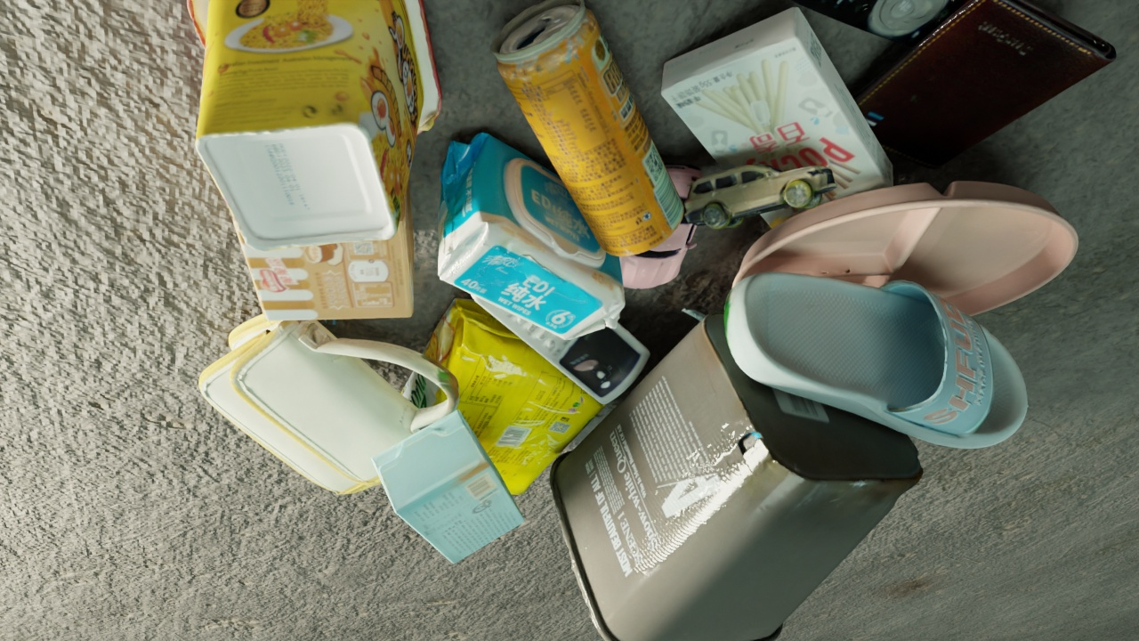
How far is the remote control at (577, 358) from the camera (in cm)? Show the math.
Opposite edges: (474, 296), (607, 404)
True size across the view ~ 13.0 cm
Size in the image = sqrt((607 - 474)**2 + (404 - 296)**2) = 171 px
Focal length ~ 820 px
Distance from the camera = focal length * true size / size in the image = 820 * 13.0 / 171 = 62.3 cm
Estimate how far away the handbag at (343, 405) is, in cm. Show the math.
Opposite edges: (240, 324), (399, 441)
True size across the view ~ 15.1 cm
Size in the image = sqrt((399 - 240)**2 + (441 - 324)**2) = 197 px
Distance from the camera = focal length * true size / size in the image = 820 * 15.1 / 197 = 62.9 cm
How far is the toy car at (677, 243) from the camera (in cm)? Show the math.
Opposite edges: (698, 169), (635, 289)
True size across the view ~ 9.5 cm
Size in the image = sqrt((698 - 635)**2 + (289 - 169)**2) = 136 px
Distance from the camera = focal length * true size / size in the image = 820 * 9.5 / 136 = 57.3 cm
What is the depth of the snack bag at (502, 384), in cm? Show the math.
Opposite edges: (432, 332), (559, 453)
True size across the view ~ 15.5 cm
Size in the image = sqrt((559 - 432)**2 + (453 - 332)**2) = 175 px
Distance from the camera = focal length * true size / size in the image = 820 * 15.5 / 175 = 72.6 cm
